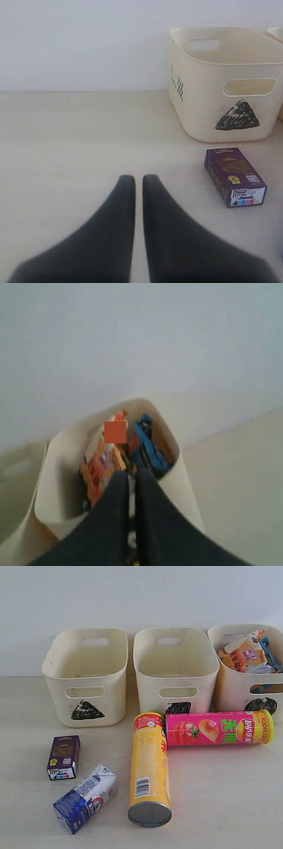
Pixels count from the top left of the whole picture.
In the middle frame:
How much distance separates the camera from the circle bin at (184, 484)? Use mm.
327 mm
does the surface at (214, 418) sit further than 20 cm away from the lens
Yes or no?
yes
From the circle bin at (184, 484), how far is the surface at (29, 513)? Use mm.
175 mm
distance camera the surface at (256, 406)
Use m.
0.544 m
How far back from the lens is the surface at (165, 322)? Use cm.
44.5 cm
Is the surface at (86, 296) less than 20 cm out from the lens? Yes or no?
no
